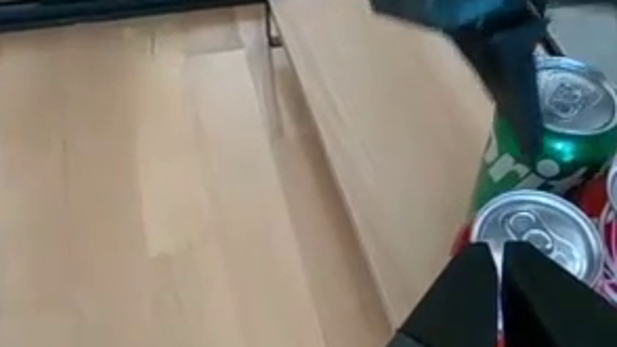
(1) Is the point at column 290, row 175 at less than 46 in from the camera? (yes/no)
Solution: yes
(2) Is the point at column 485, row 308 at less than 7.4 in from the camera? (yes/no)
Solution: yes
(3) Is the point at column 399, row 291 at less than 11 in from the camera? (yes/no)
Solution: no
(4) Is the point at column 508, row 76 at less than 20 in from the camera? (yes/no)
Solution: yes
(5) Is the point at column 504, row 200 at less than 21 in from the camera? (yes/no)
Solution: yes
